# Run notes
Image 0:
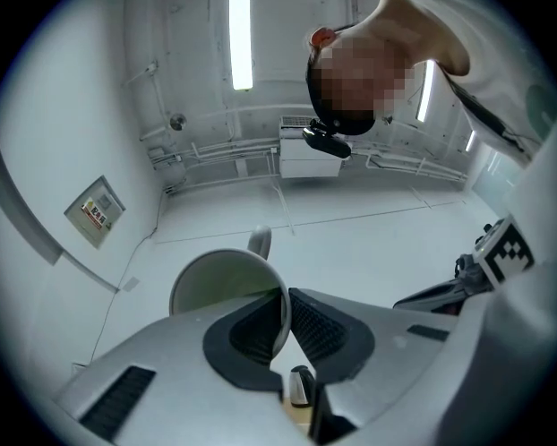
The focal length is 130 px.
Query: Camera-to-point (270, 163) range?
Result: 191 cm
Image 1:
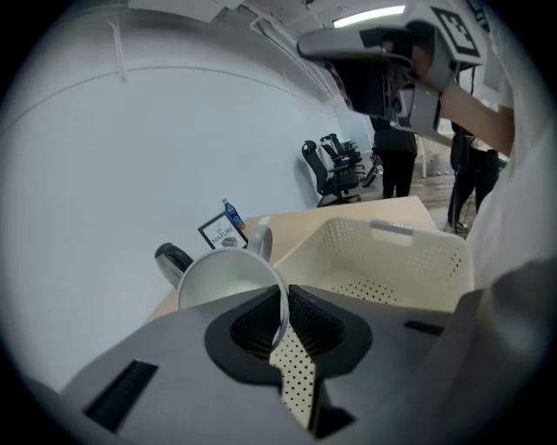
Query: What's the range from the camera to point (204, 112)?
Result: 76 cm
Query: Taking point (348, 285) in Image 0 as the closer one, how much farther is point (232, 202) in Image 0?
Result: 77 cm
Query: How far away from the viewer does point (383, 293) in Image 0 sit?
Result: 89 cm
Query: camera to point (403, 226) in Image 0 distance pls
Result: 136 cm
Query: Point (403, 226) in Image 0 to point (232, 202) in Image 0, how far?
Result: 226 cm
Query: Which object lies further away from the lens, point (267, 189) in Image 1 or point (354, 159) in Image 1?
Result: point (354, 159) in Image 1
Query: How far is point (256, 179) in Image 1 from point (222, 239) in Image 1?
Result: 79 cm
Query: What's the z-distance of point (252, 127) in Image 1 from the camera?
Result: 111 cm
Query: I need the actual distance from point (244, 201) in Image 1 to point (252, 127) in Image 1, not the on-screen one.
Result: 74 cm
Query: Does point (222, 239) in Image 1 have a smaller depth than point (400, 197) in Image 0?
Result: yes
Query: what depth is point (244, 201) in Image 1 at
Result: 110 cm
